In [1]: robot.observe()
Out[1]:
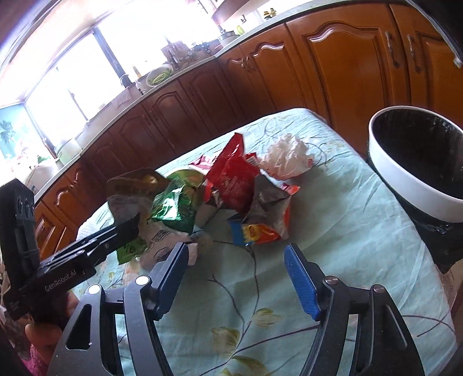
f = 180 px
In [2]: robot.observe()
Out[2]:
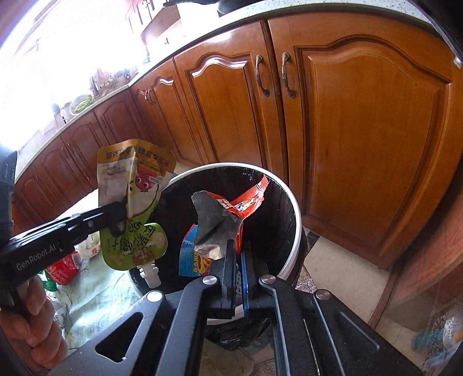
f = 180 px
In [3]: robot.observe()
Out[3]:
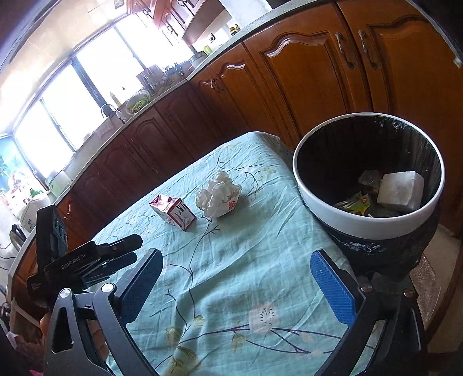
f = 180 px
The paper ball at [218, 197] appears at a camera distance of 22.7 cm.
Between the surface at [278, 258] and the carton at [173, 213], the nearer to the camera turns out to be the surface at [278, 258].
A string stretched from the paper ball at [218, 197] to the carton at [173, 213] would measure 8.4 cm.
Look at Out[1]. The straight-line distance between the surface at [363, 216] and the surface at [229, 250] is 13.7 cm.
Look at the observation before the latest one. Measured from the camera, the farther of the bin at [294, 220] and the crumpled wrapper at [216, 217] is the bin.
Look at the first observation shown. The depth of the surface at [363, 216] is 13.2 cm.
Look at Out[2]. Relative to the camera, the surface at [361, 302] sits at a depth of 41.2 cm.
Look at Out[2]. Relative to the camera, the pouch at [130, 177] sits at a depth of 12.9 cm.
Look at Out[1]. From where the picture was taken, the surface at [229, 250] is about 17.9 cm away.
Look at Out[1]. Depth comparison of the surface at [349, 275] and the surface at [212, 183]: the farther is the surface at [212, 183].
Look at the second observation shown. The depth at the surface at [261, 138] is 53.1 cm.
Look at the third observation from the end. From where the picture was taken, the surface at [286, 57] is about 59.8 cm away.
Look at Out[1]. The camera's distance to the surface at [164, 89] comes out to 113.8 cm.
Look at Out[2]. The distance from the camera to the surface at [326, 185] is 46.2 cm.
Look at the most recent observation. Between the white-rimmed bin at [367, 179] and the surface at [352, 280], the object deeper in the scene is the white-rimmed bin at [367, 179].
